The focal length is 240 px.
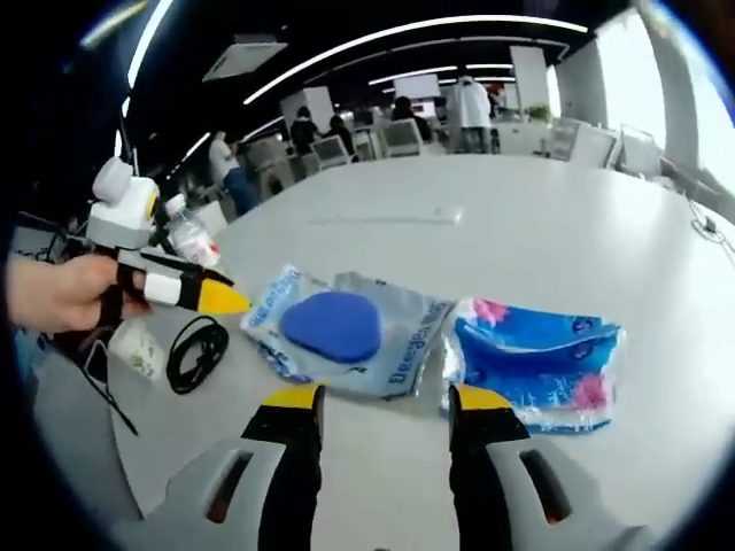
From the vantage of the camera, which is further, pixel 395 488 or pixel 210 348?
pixel 210 348

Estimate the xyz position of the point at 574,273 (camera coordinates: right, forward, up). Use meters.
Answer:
(0.222, 0.213, 0.007)

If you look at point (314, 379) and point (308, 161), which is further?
point (308, 161)

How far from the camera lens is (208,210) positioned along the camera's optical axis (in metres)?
1.63

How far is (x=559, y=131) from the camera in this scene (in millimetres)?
1819

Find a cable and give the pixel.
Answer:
(198, 350)

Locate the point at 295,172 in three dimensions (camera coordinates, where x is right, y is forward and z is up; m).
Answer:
(-1.546, 3.904, 1.952)

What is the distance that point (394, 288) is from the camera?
0.24 metres

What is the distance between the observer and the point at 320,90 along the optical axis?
3.65 m

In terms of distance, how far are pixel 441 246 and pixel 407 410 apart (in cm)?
21.7

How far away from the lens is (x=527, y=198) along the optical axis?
1.283 feet

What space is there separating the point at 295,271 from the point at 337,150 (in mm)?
2957

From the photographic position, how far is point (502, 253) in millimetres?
271

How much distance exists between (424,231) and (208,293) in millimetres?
293

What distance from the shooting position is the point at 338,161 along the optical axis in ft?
9.29

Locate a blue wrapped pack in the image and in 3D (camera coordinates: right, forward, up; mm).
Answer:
(541, 365), at (112, 135, -60)

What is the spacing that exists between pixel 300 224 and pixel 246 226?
257 millimetres

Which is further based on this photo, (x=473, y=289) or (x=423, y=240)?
(x=423, y=240)

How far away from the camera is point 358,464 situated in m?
0.13
